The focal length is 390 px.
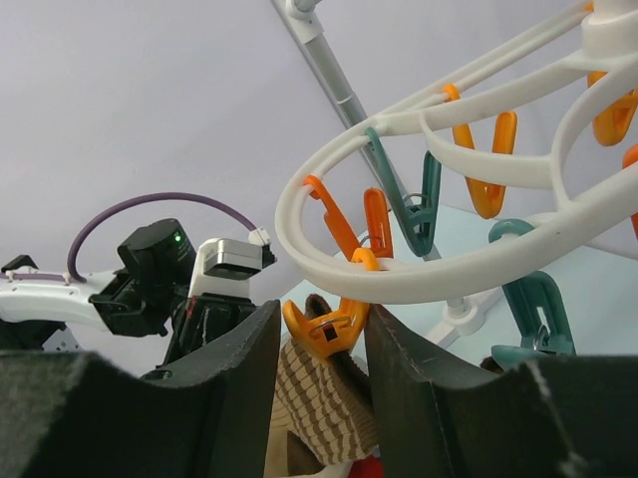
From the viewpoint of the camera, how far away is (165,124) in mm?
870

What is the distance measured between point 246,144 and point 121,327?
0.593 m

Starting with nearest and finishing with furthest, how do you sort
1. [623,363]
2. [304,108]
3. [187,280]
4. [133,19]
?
[623,363] < [187,280] < [133,19] < [304,108]

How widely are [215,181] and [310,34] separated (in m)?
0.622

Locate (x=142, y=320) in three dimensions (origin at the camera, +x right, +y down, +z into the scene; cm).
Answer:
(-20.2, 8.7, 43.1)

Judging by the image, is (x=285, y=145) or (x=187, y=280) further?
(x=285, y=145)

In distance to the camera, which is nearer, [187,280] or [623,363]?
[623,363]

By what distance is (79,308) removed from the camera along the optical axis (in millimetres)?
475

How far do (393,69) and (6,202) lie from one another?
0.831m

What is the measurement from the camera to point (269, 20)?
2.874 ft

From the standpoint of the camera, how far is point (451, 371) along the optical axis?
7.7 cm

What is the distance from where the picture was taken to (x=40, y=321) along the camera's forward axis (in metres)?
0.566

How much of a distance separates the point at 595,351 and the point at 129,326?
54.5 centimetres

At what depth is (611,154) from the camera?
1.470 ft

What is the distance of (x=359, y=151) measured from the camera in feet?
3.391

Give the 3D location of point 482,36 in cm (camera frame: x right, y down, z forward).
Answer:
(20.2, -26.2, 49.0)

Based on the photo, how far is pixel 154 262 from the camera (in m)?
0.391
